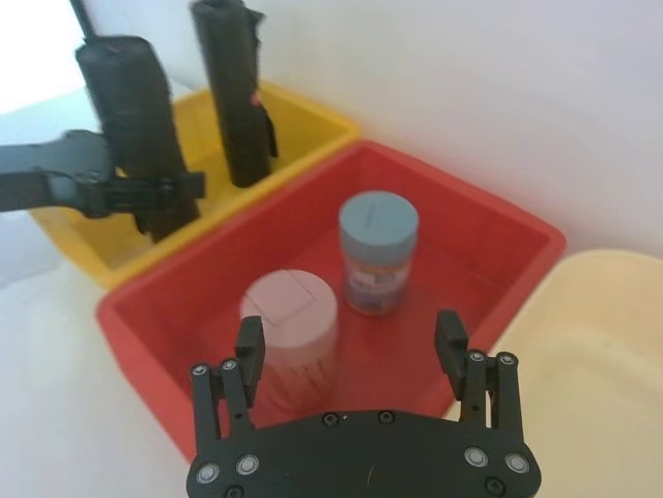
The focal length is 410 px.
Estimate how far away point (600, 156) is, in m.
0.26
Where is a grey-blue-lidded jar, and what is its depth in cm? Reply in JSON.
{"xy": [378, 220], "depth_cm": 24.8}
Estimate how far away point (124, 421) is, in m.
0.25
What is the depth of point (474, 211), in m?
0.29
